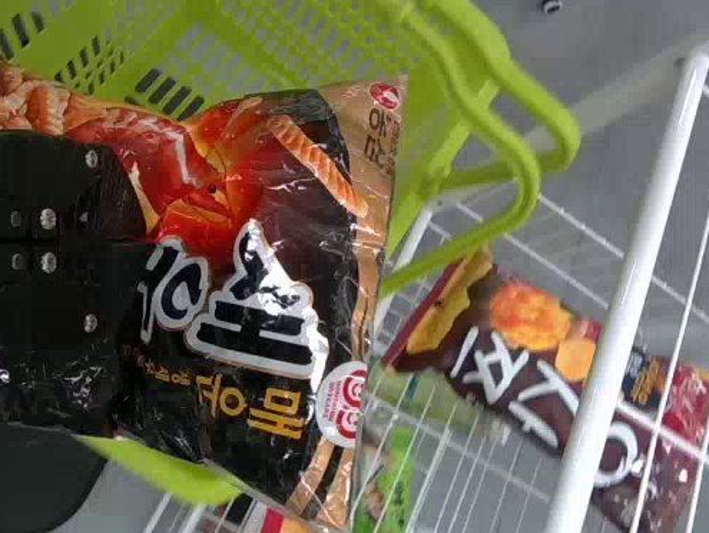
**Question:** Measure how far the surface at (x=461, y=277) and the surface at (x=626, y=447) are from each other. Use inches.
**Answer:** Around 6.8in.

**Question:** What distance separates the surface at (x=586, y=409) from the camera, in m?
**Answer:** I'd estimate 0.206m.

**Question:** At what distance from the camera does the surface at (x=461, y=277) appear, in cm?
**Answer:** Roughly 44.9cm from the viewpoint.

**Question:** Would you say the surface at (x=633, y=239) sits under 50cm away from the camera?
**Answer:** yep

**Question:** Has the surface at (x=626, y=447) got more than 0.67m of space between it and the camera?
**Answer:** nope

